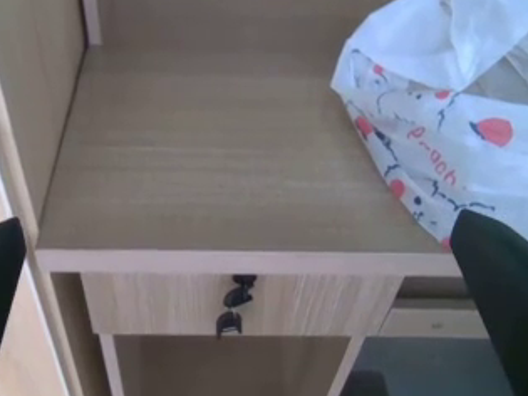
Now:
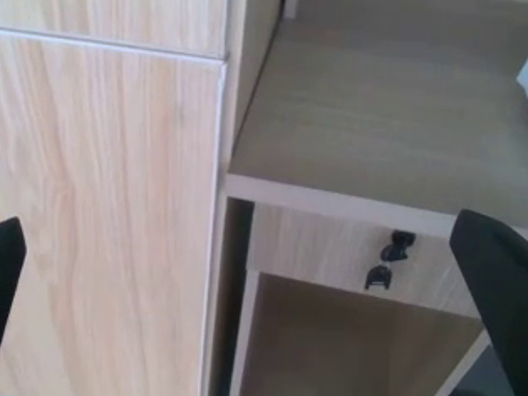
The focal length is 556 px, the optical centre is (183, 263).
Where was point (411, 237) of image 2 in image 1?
[251, 279]
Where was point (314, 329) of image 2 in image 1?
[203, 348]
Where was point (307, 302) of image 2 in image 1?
hidden
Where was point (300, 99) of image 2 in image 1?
[114, 141]
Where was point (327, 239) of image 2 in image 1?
[168, 292]
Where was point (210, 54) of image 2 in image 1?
out of view
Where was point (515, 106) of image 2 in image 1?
[335, 111]
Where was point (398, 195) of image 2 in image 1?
[227, 238]
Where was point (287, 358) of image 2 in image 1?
[180, 385]
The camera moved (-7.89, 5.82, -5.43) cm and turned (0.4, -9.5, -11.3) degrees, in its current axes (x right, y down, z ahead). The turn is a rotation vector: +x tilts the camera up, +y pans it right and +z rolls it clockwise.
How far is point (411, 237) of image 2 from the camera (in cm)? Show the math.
Match in image 1: (251, 279)
Lens distortion: small
With the camera's turn undone = (251, 279) rotated by (-0.4, 9.5, 11.3) degrees = (342, 306)
Shift in x = 342 − 411 = -69 px
Pixels from centre = 342 − 183 = 159 px
Depth = (focal length × move right − pixels from centre × move ahead) / shift = (556 × (-7.89) − 159 × (-5.43)) / (-69) = (-4386.84 − (-863.37)) / (-69) = -3523.47 / (-69) = 51.1 cm
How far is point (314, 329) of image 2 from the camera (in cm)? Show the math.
Match in image 1: (203, 348)
Lens distortion: small
With the camera's turn undone = (203, 348) rotated by (-0.4, 9.5, 11.3) degrees = (278, 365)
Shift in x = 278 − 314 = -36 px
Pixels from centre = 278 − 183 = 95 px
Depth = (focal length × move right − pixels from centre × move ahead) / shift = (556 × (-7.89) − 95 × (-5.43)) / (-36) = (-4386.84 − (-515.85)) / (-36) = -3870.99 / (-36) = 107.5 cm
